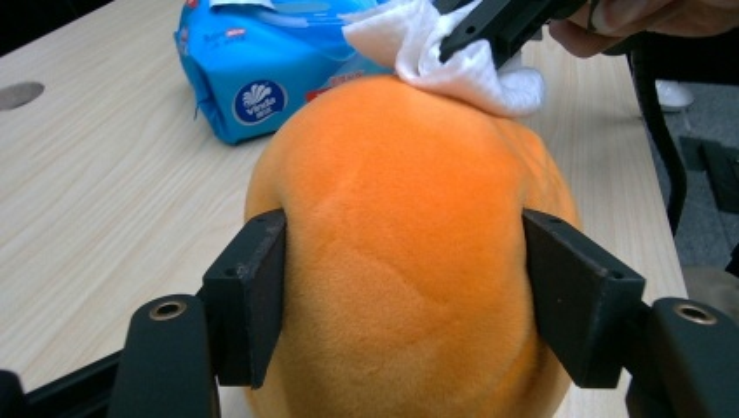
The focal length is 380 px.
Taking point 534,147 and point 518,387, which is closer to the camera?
point 518,387

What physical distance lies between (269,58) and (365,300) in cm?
20.8

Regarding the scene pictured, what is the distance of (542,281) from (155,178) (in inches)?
9.93

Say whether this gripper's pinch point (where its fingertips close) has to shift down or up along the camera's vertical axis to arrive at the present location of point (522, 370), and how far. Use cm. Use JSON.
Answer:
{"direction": "down", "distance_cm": 2.8}

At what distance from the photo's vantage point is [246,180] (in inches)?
9.78

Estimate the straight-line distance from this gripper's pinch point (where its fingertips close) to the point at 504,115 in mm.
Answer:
55

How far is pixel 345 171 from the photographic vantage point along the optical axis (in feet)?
0.283

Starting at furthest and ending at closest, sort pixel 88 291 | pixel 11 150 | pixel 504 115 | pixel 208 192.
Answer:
pixel 11 150, pixel 208 192, pixel 88 291, pixel 504 115

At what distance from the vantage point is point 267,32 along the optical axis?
0.245 meters

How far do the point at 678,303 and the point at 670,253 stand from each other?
16.9 centimetres

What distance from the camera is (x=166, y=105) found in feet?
1.025

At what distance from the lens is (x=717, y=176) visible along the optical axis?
1.087 m

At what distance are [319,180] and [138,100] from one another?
31.1cm

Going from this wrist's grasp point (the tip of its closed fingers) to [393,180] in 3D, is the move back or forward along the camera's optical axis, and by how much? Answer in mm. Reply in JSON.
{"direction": "back", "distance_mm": 29}

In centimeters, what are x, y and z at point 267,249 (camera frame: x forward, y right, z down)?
(7.6, -2.0, 0.8)

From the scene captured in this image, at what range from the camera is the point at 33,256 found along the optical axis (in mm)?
214

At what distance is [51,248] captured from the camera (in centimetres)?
21.8

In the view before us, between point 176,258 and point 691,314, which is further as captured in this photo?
point 176,258

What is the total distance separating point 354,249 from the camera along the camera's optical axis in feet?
0.266

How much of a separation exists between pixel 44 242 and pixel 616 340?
0.924 ft

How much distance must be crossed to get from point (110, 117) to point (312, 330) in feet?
1.037

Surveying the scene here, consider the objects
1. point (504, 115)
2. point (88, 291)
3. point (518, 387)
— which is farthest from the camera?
point (88, 291)

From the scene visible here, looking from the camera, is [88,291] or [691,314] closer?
[691,314]

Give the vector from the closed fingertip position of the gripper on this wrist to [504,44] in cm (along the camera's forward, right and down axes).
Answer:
(0.7, 3.4, -6.0)

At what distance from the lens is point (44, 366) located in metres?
0.173

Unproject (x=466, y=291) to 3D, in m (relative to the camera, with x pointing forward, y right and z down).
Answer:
(0.079, 0.020, 0.017)

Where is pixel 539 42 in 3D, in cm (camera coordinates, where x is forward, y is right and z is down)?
(35.7, 16.1, -15.9)
